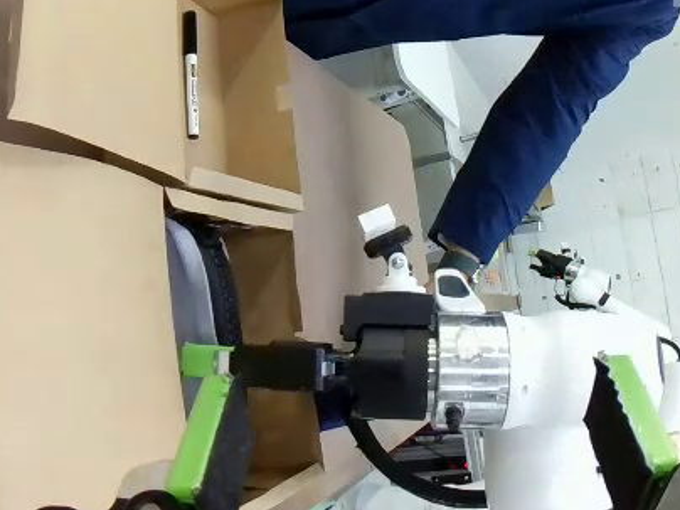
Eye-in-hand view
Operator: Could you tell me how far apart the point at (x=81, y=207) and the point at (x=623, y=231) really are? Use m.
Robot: roughly 3.242 m
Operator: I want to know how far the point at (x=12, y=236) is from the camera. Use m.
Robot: roughly 0.261 m
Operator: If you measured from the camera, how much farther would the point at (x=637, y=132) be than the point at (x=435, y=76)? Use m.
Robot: roughly 1.448 m
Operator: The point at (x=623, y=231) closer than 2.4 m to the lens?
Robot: no
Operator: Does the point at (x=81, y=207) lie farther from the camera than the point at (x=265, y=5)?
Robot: no
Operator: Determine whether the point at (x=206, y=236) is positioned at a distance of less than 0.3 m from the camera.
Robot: no
